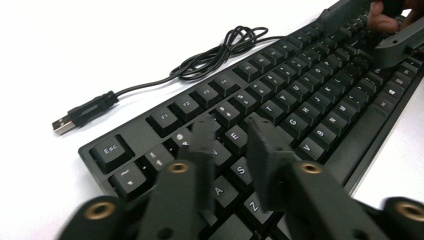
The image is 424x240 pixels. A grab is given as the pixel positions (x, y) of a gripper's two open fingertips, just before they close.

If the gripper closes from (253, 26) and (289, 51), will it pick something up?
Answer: No

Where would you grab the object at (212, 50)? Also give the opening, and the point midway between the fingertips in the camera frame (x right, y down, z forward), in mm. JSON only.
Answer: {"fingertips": [[183, 58], [214, 84]], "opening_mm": 44, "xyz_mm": [-12, -45, 202]}

